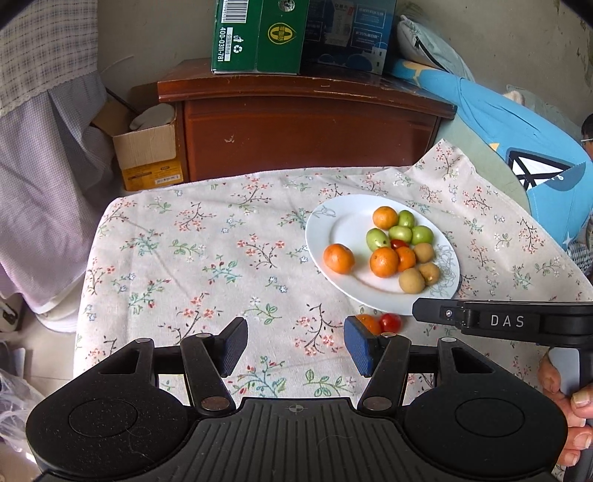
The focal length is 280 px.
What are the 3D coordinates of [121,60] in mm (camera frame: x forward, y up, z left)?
(478, 515, 465)

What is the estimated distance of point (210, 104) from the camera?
317 mm

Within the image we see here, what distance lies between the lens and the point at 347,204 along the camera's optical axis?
382 millimetres

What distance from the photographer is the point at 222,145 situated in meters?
0.368

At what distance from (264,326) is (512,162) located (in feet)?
1.398

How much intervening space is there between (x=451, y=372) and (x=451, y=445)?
0.028 m

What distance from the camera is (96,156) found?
381 millimetres

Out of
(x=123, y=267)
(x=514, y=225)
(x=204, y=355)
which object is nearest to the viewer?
(x=204, y=355)

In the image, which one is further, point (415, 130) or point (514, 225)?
point (415, 130)

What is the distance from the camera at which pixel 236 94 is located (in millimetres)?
308

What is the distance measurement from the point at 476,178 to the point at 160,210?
1.602ft

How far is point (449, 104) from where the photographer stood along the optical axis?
0.391 m

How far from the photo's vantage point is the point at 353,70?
0.490 m

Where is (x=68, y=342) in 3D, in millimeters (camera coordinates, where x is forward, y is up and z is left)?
(489, -217, 575)

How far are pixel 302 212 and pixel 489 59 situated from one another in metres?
1.043

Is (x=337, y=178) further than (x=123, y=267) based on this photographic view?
Yes

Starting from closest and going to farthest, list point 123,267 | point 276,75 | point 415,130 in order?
point 123,267
point 276,75
point 415,130

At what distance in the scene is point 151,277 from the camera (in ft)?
0.886

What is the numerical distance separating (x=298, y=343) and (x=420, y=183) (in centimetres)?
39.4

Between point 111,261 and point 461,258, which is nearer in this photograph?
point 111,261

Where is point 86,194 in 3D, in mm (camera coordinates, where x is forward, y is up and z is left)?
(402, 117, 399)

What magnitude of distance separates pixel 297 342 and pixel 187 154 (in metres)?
0.307

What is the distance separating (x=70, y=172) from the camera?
1.113ft
